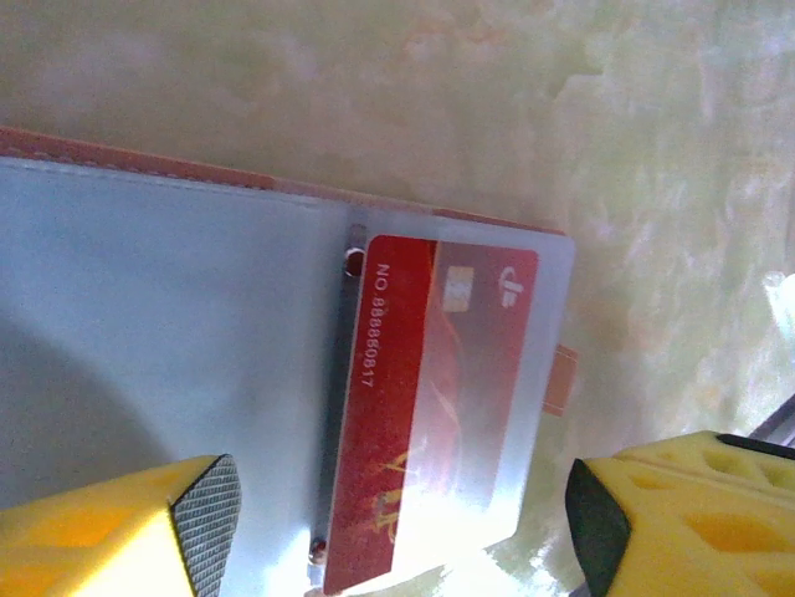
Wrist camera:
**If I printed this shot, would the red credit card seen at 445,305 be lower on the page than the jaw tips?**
no

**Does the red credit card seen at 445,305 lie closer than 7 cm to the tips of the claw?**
yes

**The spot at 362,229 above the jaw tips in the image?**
yes

